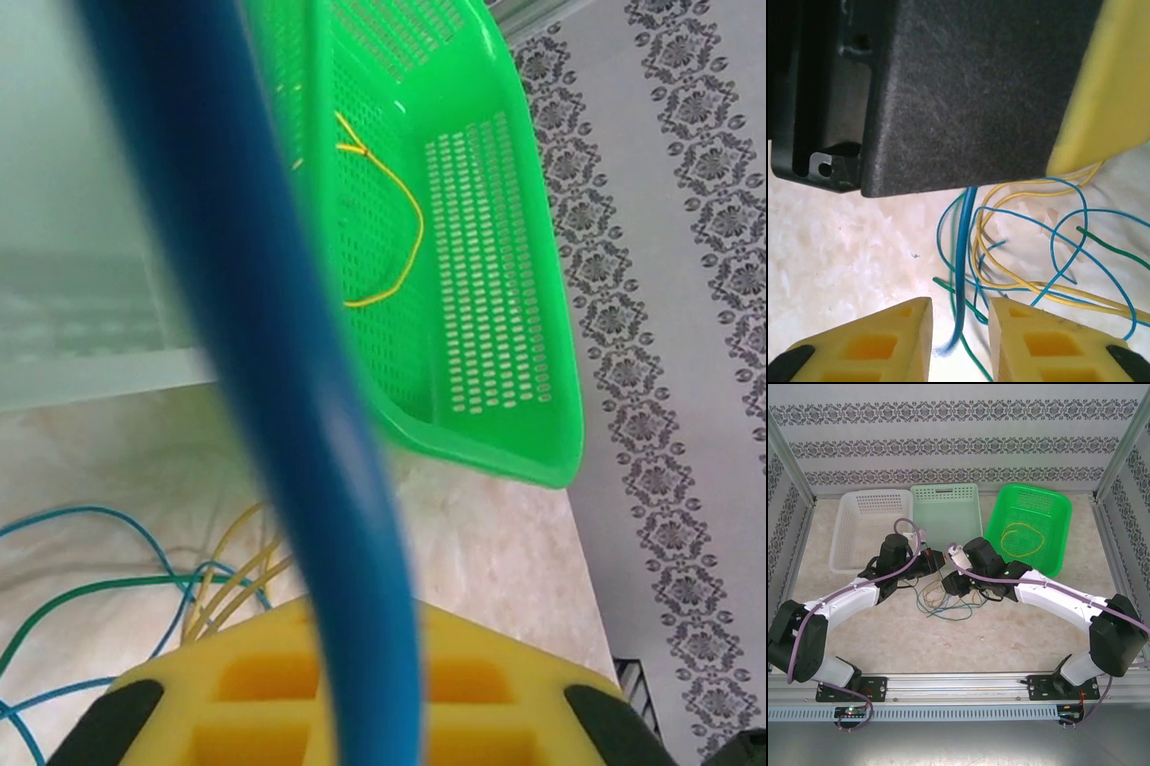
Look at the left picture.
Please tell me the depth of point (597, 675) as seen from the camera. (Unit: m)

0.067 metres

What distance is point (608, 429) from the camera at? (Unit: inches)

27.6 inches

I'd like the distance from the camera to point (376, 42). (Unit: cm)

47.9 centimetres

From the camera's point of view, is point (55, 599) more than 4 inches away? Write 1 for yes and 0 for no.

1

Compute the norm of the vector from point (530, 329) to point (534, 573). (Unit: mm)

223 millimetres

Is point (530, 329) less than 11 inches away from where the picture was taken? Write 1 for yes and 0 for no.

0

